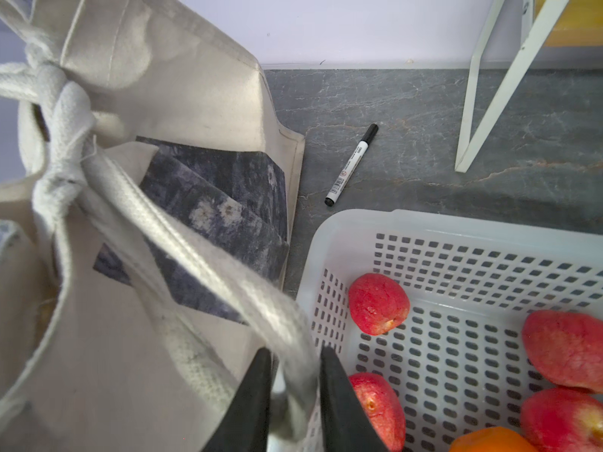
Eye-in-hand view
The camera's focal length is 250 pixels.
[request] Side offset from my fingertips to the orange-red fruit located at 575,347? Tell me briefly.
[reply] From here, 20.1 cm to the right.
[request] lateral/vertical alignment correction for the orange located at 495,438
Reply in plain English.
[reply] 14.1 cm to the right and 12.2 cm down to line up with the orange located at 495,438.
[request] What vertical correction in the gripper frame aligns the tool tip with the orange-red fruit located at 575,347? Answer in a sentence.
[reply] For the arm to point straight at the orange-red fruit located at 575,347, its up/down shift in the tool frame is 7.1 cm down.
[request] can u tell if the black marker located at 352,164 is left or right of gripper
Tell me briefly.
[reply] From what I can see, right.
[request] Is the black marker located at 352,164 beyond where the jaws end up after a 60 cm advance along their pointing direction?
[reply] Nope.
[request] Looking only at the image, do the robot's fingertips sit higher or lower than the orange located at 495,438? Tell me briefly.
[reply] In the image, the robot's fingertips appear higher than the orange located at 495,438.
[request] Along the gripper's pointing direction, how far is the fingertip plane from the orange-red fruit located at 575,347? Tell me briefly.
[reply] Roughly 5.8 cm.
